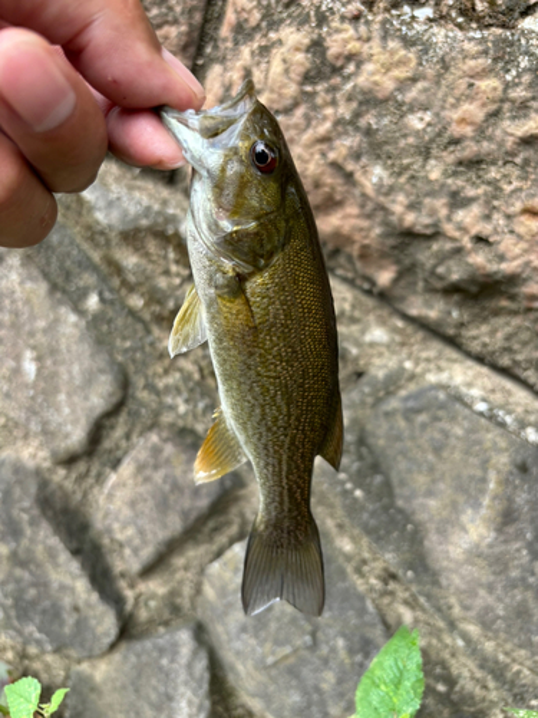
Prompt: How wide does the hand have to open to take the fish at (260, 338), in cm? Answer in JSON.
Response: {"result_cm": 4.5}

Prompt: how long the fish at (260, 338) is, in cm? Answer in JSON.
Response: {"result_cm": 14.5}

